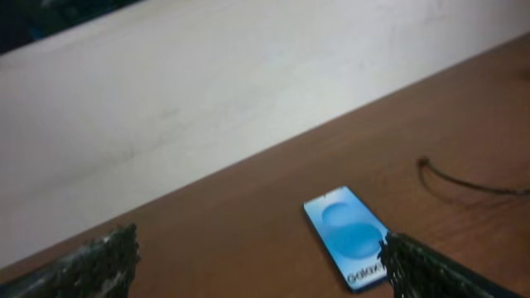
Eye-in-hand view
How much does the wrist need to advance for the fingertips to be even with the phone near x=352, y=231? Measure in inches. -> 7.2 inches
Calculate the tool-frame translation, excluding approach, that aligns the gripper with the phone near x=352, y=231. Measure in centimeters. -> 10.7 centimeters to the right and 16.4 centimeters down
